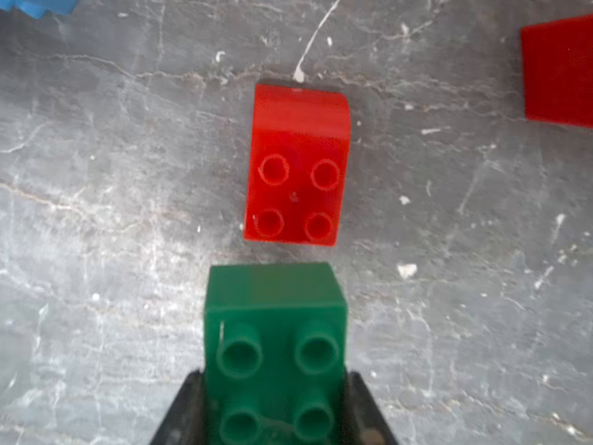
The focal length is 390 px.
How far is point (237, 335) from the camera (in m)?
0.079
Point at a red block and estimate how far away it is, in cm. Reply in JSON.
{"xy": [302, 119], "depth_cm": 12.0}
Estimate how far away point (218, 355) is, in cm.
7.9
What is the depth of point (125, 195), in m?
0.140
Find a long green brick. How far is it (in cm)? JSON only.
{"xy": [275, 309], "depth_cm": 8.2}
